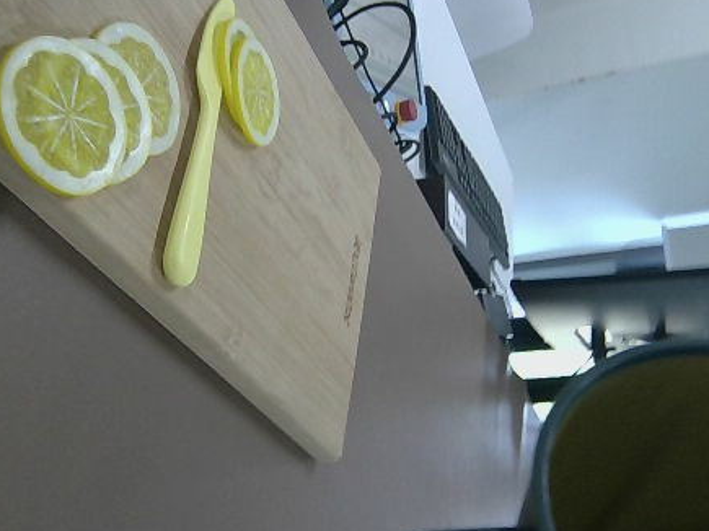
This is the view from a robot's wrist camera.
<question>camera to the spot at pixel (x=137, y=360) distance pls
A rough figure will do.</question>
<answer>Approximately 33 cm.</answer>
<question>nearer the camera? the spot at pixel (x=331, y=401) or the spot at pixel (x=51, y=20)</question>
<answer>The spot at pixel (x=51, y=20).</answer>
<question>Which is at less depth: the spot at pixel (x=100, y=359) or the spot at pixel (x=393, y=193)?</question>
<answer>The spot at pixel (x=100, y=359).</answer>
<question>Depth of the spot at pixel (x=594, y=391) from the viewer? A rough figure will do.</question>
<answer>Approximately 14 cm.</answer>
